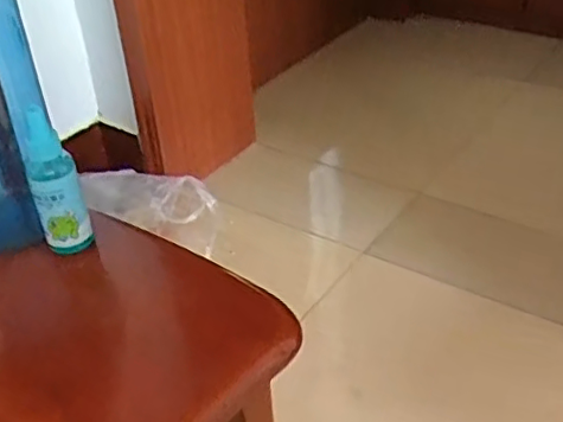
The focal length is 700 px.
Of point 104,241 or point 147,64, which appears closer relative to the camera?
point 104,241

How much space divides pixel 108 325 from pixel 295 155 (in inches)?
44.16

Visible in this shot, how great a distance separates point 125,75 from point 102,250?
2.312ft

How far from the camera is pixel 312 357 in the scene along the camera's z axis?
1.03 m

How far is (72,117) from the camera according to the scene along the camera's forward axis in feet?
4.60

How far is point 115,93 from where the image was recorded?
4.358 ft

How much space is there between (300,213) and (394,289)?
0.58m

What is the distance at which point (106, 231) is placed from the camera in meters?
0.67

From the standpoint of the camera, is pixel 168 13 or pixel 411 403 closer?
pixel 411 403

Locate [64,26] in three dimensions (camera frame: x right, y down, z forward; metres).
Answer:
(-0.401, -0.341, 1.295)

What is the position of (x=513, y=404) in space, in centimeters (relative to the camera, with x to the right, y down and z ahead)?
(33.3, 27.8, 100.8)

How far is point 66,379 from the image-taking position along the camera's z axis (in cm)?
50.8

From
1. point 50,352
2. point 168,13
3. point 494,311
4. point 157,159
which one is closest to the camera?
point 50,352

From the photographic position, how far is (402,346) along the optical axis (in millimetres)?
1100

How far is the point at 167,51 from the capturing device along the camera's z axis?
50.04 inches

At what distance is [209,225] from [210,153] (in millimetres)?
284

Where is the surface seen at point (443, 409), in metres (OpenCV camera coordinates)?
(0.235, 0.287, 1.016)

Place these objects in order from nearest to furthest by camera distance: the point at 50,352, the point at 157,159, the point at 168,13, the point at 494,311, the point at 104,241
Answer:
1. the point at 50,352
2. the point at 104,241
3. the point at 494,311
4. the point at 168,13
5. the point at 157,159

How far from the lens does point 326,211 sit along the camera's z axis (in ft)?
5.43

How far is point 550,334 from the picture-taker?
1.06 meters

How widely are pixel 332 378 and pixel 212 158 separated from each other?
2.028 ft

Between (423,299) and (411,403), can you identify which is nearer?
(411,403)

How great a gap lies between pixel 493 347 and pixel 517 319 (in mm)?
70
